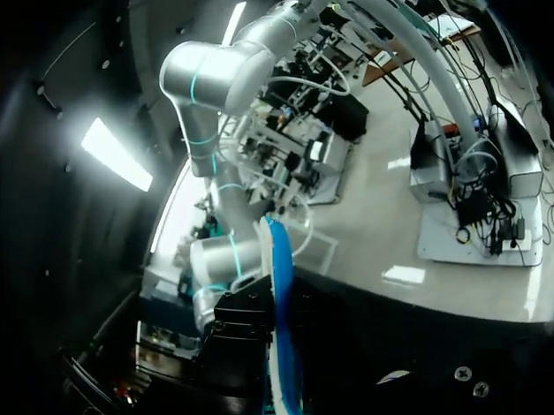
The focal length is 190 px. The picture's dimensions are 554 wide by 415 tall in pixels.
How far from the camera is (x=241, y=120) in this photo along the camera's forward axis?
1.650 meters

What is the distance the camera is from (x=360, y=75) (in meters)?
2.367

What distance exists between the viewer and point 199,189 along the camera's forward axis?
5.042 m

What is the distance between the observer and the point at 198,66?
0.208 meters

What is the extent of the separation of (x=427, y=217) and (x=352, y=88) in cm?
268.1

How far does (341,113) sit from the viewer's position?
1.699 m

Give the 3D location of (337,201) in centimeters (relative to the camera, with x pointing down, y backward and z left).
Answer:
(-5.9, -181.8, -61.4)

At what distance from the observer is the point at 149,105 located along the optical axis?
2107mm

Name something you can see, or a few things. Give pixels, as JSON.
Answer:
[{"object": "insole", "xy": [280, 303]}]

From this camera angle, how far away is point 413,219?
3.176 feet

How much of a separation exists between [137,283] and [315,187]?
5.617 metres

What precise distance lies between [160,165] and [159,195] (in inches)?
38.93

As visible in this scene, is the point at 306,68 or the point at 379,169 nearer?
the point at 379,169

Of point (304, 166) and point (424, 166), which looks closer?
point (424, 166)

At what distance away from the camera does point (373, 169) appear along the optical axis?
1.515 metres

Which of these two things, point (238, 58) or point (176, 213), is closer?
point (238, 58)

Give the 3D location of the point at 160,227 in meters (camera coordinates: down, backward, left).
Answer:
(0.554, -4.578, 3.335)

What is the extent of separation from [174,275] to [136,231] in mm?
1700
